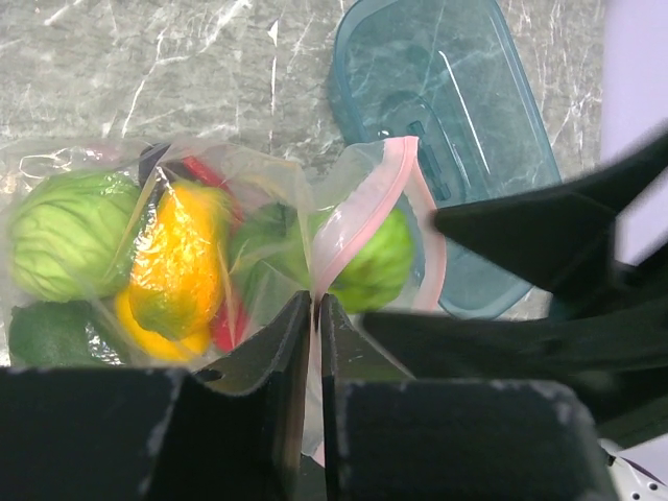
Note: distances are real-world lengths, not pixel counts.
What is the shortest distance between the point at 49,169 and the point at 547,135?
65.0cm

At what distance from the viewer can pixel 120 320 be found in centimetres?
29.8

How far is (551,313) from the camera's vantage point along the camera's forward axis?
20.3cm

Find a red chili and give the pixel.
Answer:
(224, 325)

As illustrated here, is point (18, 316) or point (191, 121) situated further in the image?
point (191, 121)

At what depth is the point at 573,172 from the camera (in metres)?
0.663

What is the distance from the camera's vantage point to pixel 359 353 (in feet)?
0.295

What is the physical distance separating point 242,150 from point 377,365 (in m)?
0.354

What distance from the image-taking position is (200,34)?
381 mm

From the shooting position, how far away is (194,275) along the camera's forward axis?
269 millimetres

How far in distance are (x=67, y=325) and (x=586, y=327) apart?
1.052 ft

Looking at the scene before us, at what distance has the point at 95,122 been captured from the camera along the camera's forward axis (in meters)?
0.340

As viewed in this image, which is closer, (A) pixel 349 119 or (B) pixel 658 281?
(B) pixel 658 281

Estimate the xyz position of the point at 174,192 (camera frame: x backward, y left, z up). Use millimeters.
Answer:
(-273, 106, 41)

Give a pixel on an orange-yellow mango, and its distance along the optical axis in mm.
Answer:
[179, 256], 264 mm

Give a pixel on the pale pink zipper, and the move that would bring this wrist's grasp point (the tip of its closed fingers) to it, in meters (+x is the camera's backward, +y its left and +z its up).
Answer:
[360,223], offset (-0.016, -0.017, 0.029)

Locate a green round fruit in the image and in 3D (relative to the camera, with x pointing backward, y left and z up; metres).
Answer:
(68, 235), at (-0.256, 0.167, 0.011)

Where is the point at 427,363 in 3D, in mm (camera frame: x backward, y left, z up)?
(-151, -35, -41)

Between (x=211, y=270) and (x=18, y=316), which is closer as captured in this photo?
(x=211, y=270)

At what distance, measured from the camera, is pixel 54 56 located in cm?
32.6

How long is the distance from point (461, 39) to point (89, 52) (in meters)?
0.443
